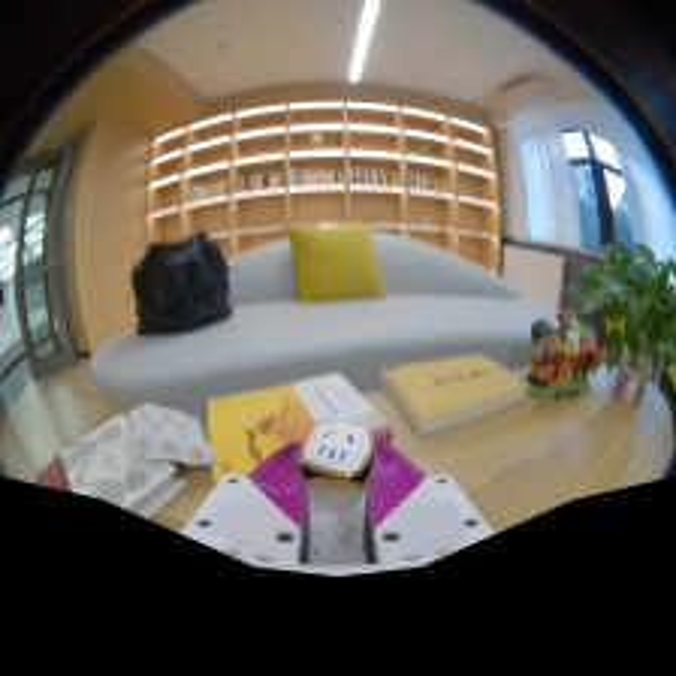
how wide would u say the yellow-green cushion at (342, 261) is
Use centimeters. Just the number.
36.1
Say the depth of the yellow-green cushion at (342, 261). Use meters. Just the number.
1.104
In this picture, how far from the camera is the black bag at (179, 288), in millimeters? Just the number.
704
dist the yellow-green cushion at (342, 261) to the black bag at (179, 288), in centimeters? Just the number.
67.2
